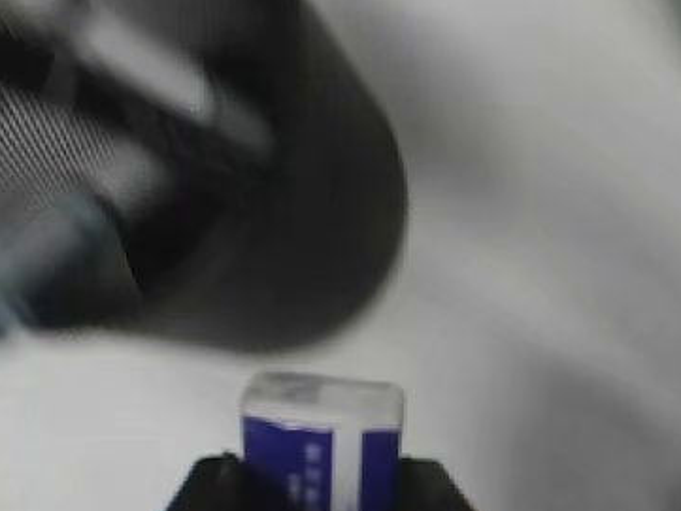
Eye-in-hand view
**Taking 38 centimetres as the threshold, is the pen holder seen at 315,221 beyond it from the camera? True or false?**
False.

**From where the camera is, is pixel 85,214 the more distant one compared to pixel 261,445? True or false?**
True.

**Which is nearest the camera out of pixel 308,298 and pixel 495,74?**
Pixel 308,298.

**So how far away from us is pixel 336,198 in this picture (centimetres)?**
17.0 centimetres.

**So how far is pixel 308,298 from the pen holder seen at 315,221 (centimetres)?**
3.1 centimetres.

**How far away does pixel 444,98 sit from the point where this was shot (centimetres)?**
23.6 centimetres.

